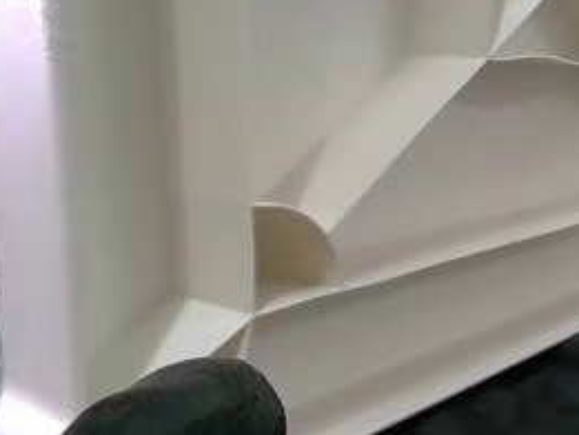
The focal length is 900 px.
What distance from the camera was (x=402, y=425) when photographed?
0.326 metres

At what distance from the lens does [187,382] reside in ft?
0.289

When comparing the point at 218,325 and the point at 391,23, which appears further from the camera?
the point at 391,23

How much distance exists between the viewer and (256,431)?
9.4 cm

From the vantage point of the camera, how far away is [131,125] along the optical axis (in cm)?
22.7

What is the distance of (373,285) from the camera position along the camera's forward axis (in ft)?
0.960

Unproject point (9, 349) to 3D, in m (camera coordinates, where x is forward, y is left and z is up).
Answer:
(0.237, 0.068, -0.034)

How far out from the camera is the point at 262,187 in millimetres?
264

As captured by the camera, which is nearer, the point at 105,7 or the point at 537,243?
the point at 105,7

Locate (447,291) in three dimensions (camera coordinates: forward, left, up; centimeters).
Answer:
(33.3, -6.0, -2.8)

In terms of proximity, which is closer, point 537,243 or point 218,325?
point 218,325

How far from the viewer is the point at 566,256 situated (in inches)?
16.61

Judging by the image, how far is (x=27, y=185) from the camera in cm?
22.5

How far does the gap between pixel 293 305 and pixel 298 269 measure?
0.011m

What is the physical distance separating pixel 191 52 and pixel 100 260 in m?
0.057

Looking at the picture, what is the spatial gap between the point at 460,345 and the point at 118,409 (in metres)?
0.278

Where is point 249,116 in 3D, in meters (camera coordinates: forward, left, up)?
(0.248, 0.010, 0.026)

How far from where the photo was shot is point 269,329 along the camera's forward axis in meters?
0.263

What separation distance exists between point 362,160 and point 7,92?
4.13 inches

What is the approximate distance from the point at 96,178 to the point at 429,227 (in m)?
0.141

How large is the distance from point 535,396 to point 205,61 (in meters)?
0.206
